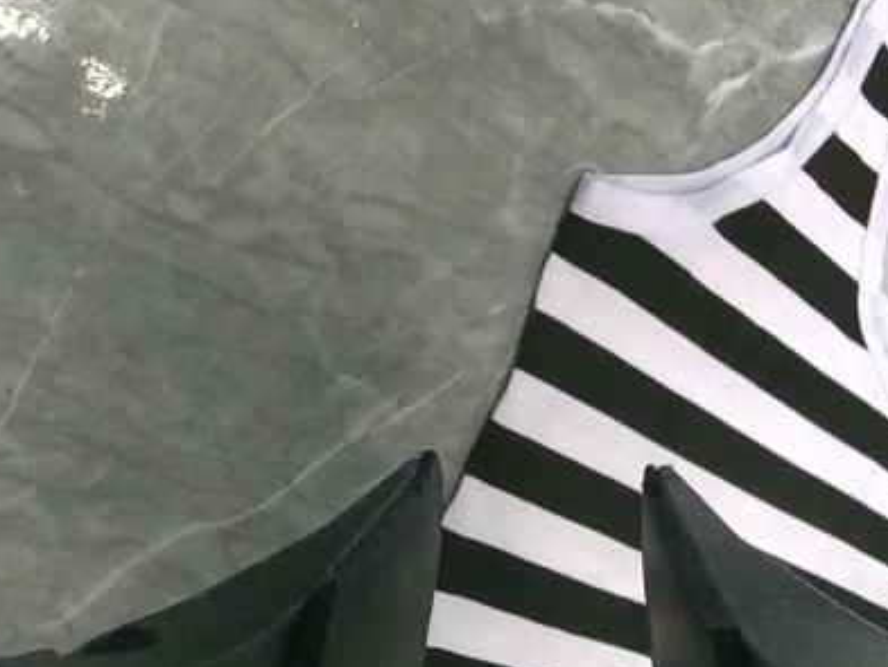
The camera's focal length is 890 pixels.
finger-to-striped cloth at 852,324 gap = 10.0 inches
